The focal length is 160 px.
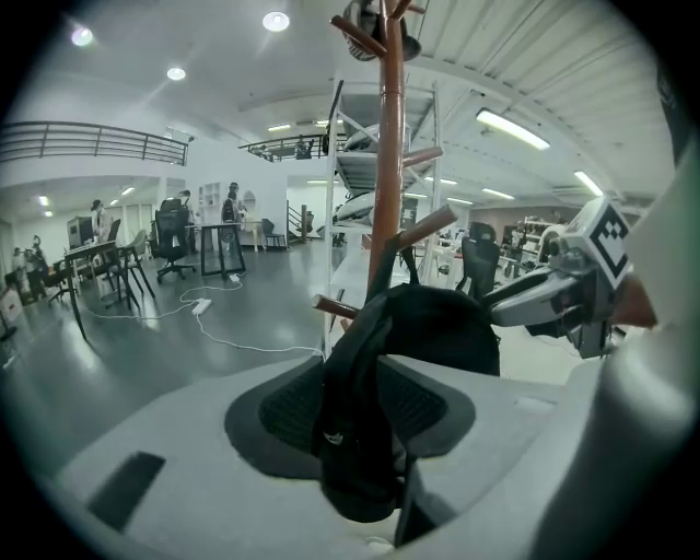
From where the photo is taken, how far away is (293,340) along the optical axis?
1.07 m

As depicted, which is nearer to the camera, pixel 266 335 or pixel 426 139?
pixel 266 335

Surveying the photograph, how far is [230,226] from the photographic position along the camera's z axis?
2.02 meters

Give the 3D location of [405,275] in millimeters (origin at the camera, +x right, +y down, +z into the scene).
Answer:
(442, -9, 1286)

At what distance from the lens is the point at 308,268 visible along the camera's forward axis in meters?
2.78

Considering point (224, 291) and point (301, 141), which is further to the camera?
point (301, 141)

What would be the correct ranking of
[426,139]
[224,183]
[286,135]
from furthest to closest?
[286,135], [224,183], [426,139]

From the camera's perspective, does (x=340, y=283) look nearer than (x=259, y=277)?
Yes

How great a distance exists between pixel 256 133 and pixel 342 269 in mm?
6817

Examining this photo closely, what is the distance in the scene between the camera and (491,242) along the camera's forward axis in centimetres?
110.1

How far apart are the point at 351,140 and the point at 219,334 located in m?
1.62

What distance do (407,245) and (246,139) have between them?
7.63m

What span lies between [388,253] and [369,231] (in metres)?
0.79

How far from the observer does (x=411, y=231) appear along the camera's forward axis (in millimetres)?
140

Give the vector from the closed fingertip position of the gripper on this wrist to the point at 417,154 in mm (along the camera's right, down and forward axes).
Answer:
(83, -219, 76)

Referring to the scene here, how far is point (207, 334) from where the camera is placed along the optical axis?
99.0cm

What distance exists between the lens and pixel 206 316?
118.1 centimetres

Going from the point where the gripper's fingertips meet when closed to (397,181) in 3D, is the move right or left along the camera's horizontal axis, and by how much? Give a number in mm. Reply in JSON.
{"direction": "right", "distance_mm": 49}

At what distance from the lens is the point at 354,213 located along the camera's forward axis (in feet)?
3.10

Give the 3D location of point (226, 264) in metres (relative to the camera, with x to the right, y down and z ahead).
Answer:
(-2.026, -0.197, 2.341)

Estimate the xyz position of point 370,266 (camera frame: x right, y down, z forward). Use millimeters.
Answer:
(27, -13, 217)

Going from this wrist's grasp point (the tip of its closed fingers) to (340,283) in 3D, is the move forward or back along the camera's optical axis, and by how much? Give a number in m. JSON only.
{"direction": "forward", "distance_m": 0.982}

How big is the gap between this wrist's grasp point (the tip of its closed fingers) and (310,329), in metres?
1.19

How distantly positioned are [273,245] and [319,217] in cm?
197.7

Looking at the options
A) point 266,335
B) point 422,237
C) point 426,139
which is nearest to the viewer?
point 422,237

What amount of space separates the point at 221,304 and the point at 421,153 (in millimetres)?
1898

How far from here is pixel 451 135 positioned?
225.0cm
